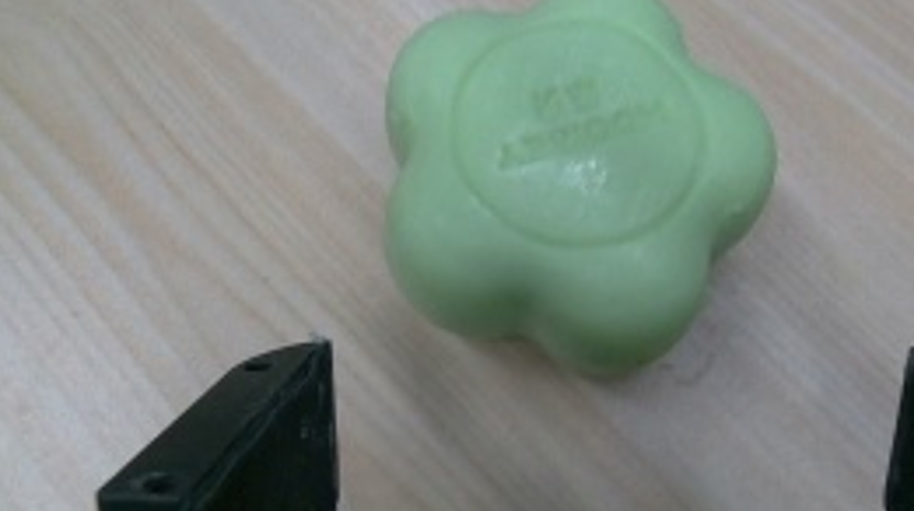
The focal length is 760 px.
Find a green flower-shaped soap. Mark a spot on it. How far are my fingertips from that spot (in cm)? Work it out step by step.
Where the fingertips would meet: at (598, 372), depth ≈ 11.2 cm
Green flower-shaped soap: at (586, 155), depth ≈ 11.4 cm
Forward = object depth - fingertip depth = 11.4 - 11.2 = 0.2 cm
Right of the fingertips ≈ -0.2 cm
Down from the fingertips ≈ -3.2 cm
Distance = sqrt(forward^2 + right^2 + down^2) = sqrt(0.2^2 + (-0.2)^2 + (-3.2)^2) = 3.2 cm
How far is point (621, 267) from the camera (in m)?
0.11
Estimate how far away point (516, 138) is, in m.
0.11
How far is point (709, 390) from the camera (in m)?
0.14
